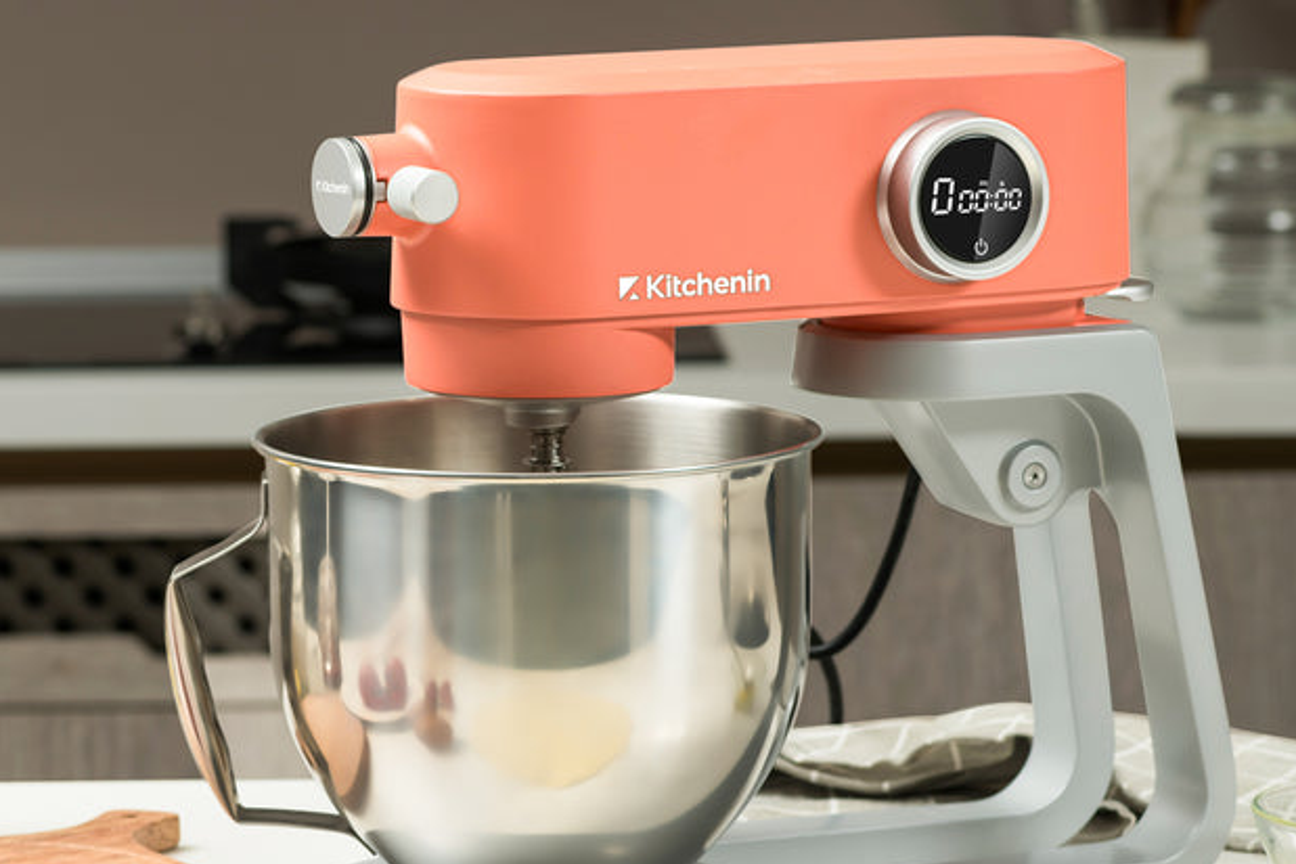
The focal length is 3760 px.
> If you measured straight from the stand mixer at x=897, y=323 to the black power cord at x=867, y=601 with a ruler, what would you get? Measure in m.
0.20 metres
> Calculate the distance from the spot at x=480, y=356 to the stainless steel mixing bowl at x=526, y=632. Measure in m.
0.11 metres
> Which has more distance from the camera: the black power cord or the stainless steel mixing bowl at x=526, y=632?
The black power cord
